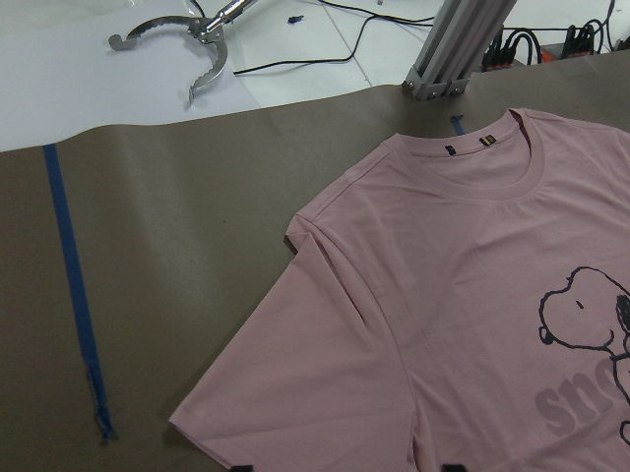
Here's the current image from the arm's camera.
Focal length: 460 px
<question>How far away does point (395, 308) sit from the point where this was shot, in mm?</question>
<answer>About 384 millimetres.</answer>
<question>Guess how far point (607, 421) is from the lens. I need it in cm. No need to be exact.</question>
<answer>The camera is 37 centimetres from point (607, 421).</answer>
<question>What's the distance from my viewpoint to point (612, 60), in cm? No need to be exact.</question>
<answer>Point (612, 60) sits about 63 centimetres away.</answer>
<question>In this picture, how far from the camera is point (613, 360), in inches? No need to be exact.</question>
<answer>The depth is 16 inches.</answer>
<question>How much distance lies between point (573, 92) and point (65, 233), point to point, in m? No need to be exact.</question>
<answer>Somewhere around 0.60 metres.</answer>
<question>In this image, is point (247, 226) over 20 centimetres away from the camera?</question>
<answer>Yes</answer>
